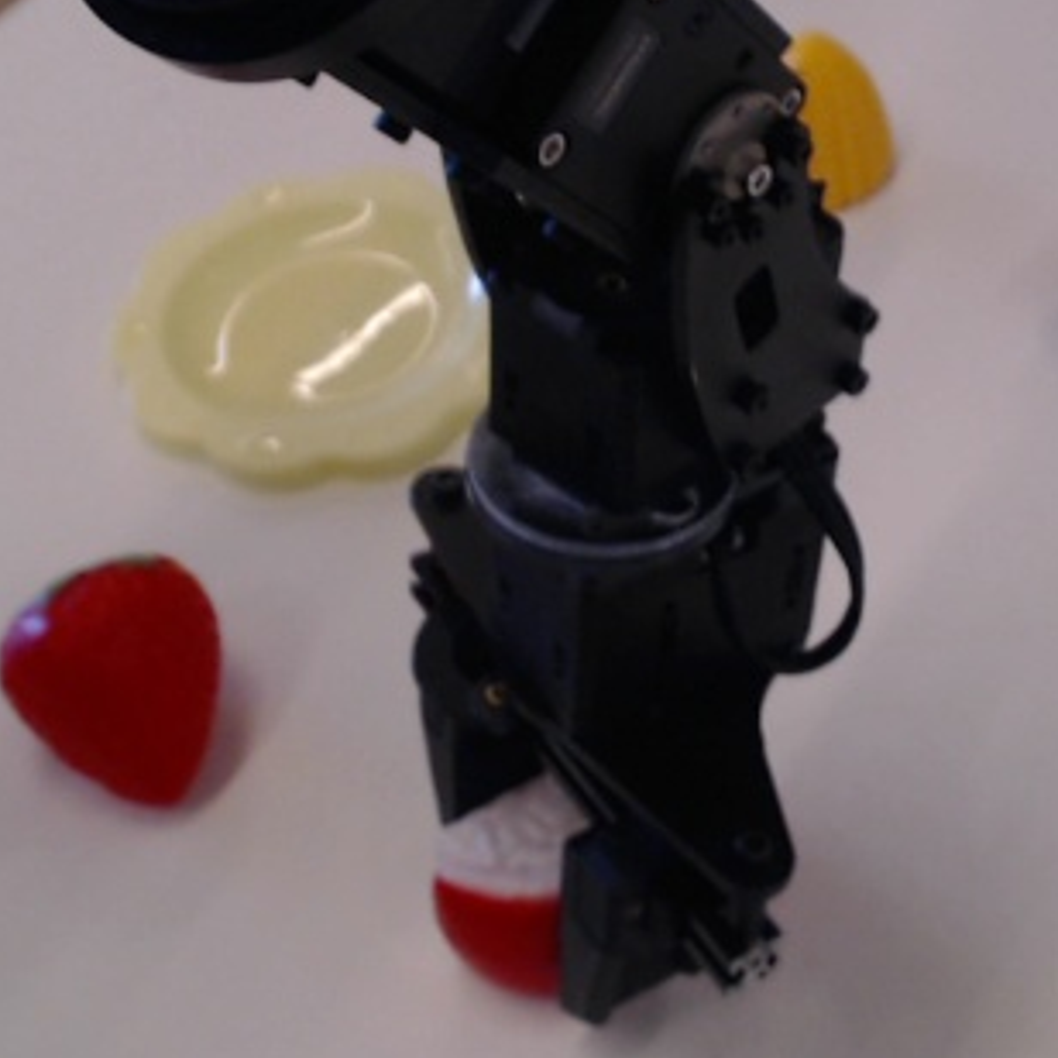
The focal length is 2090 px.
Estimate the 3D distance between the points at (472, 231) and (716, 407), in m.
0.043
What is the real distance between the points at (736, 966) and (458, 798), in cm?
7.7
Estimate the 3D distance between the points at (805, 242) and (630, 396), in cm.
3.1
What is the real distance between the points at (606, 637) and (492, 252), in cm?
6.1
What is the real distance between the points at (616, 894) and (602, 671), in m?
0.036
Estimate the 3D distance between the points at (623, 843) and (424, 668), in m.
0.055
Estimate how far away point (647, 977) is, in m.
0.366
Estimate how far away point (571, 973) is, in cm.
35.4
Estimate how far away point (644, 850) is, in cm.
32.9
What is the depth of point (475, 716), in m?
0.367
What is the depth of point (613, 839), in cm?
33.0
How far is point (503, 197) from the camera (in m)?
0.290
